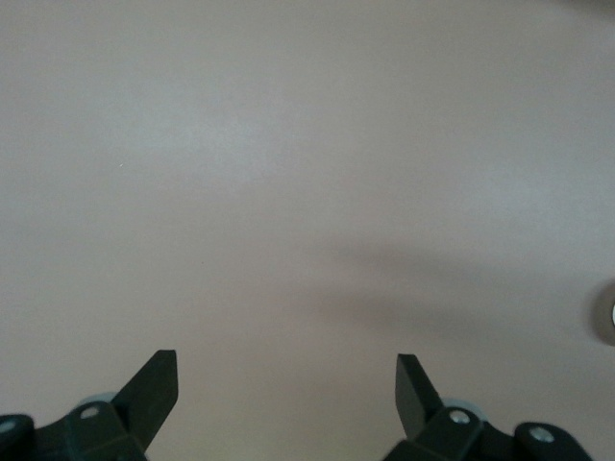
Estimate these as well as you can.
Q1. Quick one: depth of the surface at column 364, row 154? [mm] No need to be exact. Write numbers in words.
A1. six hundred eight millimetres

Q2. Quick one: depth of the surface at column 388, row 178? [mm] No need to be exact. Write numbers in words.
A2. six hundred eleven millimetres

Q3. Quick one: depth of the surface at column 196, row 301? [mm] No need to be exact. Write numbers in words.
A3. six hundred thirty-eight millimetres

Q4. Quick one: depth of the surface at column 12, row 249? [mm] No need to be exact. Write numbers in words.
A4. six hundred thirty-four millimetres

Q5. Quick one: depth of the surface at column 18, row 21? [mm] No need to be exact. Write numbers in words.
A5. five hundred ninety-seven millimetres

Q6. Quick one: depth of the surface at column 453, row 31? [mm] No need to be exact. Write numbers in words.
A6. five hundred eighty-seven millimetres

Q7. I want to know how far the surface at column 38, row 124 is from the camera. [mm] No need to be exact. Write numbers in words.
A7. six hundred thirteen millimetres

